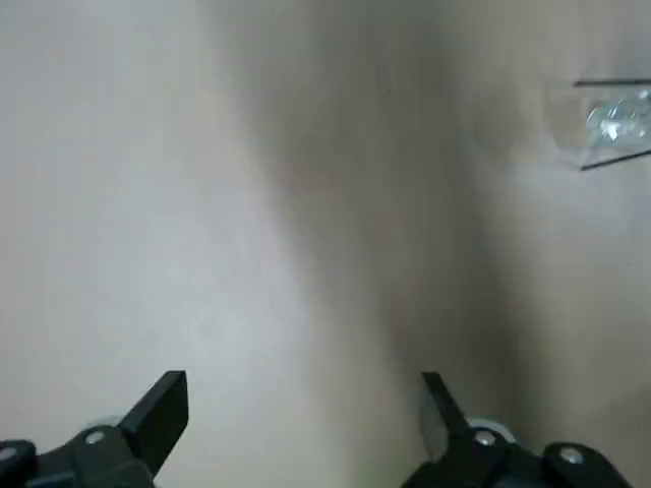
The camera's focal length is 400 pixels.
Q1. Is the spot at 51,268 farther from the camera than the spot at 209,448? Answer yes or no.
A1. no

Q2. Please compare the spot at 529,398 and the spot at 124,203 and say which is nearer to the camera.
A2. the spot at 124,203

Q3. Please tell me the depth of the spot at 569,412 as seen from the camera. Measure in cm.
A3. 63.6 centimeters

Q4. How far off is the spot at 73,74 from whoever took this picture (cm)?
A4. 43.7 centimeters

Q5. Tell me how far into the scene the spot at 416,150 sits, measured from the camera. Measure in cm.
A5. 51.4 centimeters

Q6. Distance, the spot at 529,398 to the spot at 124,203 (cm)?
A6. 64.9 centimeters

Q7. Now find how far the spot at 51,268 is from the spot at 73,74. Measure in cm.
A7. 22.7 centimeters

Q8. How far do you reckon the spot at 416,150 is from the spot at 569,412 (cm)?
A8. 49.7 centimeters

